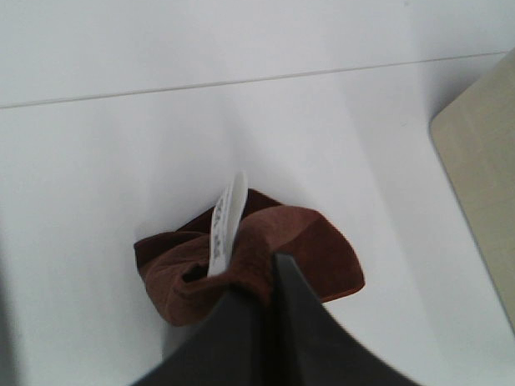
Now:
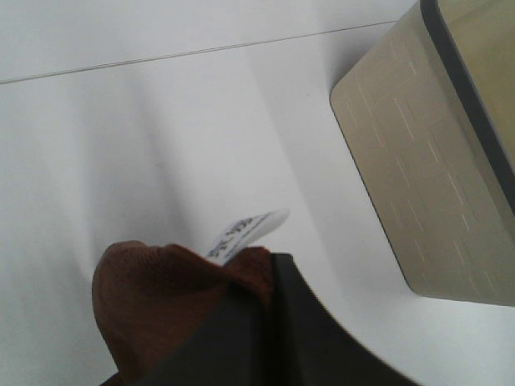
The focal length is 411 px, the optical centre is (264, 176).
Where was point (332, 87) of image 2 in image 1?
[432, 118]
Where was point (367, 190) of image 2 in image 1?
[472, 236]
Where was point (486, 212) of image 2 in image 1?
out of view
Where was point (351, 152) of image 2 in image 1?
[453, 192]
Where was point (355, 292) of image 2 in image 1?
[454, 356]
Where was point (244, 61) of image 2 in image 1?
[336, 87]
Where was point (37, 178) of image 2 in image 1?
[123, 194]
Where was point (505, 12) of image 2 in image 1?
out of view
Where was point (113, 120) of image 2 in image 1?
[200, 141]
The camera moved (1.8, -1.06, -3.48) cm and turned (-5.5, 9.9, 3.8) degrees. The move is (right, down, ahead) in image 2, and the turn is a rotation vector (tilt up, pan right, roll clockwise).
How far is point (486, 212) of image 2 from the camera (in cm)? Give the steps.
In image 1: out of view, so can't triangulate
Estimated depth ≈ 40.6 cm
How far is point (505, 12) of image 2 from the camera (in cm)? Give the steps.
In image 1: out of view, so can't triangulate
Estimated depth ≈ 56.0 cm
